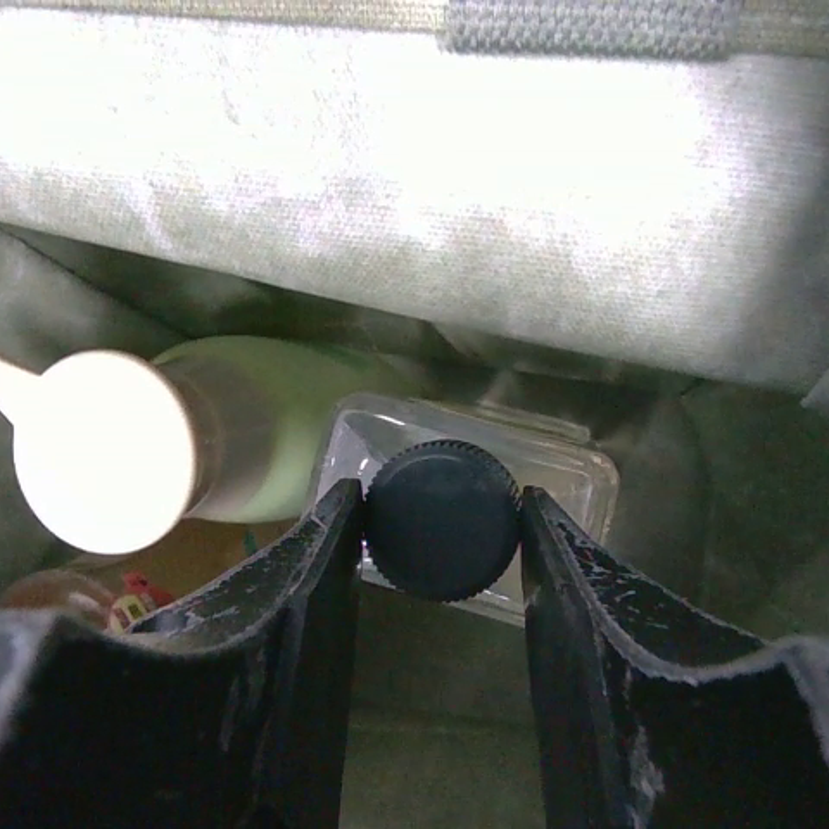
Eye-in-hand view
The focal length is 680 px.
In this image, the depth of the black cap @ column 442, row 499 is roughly 13.4 centimeters.
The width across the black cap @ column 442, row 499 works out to 3.0 centimeters.
